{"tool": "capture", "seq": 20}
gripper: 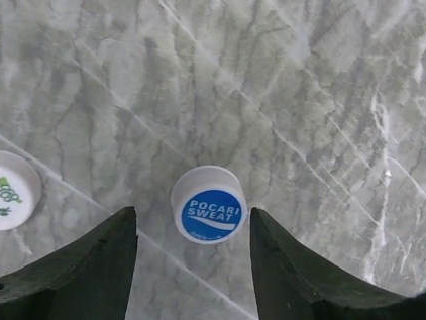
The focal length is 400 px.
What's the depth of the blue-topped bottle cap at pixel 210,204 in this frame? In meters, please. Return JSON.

{"result_m": 0.155}

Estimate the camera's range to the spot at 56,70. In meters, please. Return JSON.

{"result_m": 0.138}

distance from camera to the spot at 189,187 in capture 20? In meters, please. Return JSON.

{"result_m": 0.156}

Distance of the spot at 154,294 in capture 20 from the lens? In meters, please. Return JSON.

{"result_m": 0.191}

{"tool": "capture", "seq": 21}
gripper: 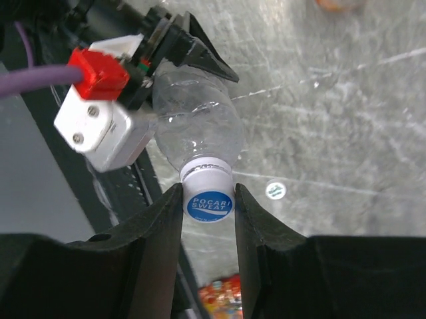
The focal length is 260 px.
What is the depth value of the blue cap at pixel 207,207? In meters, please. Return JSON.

{"result_m": 0.137}

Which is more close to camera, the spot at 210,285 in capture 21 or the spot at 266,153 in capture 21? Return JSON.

{"result": "spot at 266,153 in capture 21"}

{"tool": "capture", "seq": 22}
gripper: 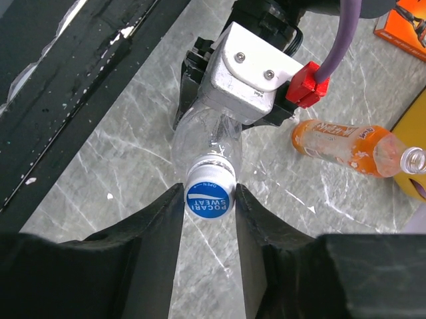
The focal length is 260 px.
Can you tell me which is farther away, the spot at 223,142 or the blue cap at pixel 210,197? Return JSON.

{"result": "spot at 223,142"}

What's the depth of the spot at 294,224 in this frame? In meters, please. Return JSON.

{"result_m": 0.527}

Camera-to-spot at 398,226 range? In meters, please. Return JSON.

{"result_m": 0.640}

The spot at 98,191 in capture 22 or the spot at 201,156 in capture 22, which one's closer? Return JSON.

{"result": "spot at 201,156 in capture 22"}

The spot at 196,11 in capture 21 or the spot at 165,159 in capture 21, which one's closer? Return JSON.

{"result": "spot at 196,11 in capture 21"}

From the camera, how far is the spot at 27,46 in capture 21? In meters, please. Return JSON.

{"result_m": 0.350}

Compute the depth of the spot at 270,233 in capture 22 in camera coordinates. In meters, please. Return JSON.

{"result_m": 0.078}

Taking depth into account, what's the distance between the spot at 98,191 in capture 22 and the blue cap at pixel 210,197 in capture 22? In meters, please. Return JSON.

{"result_m": 0.301}

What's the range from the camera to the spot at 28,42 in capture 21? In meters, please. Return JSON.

{"result_m": 0.348}

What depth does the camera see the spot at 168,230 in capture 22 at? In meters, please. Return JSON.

{"result_m": 0.107}

